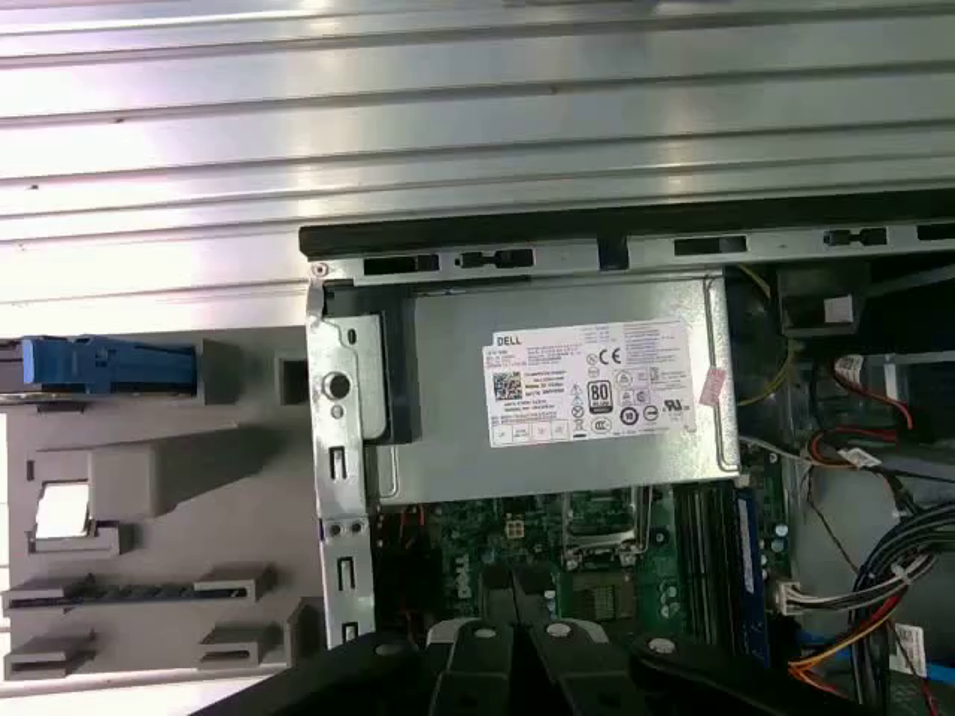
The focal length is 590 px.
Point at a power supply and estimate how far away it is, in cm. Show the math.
Pixel: (567, 388)
Edges: (385, 395), (730, 371)
Span in the image = sqrt((730 - 385)^2 + (395 - 371)^2) = 346 px
Actual span: about 12.9 cm
Depth = focal length * actual span / span in the image = 590 * 12.9 / 346 = 22.0 cm
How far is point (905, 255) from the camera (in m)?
0.222
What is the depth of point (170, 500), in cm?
23.7
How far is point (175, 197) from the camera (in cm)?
38.1
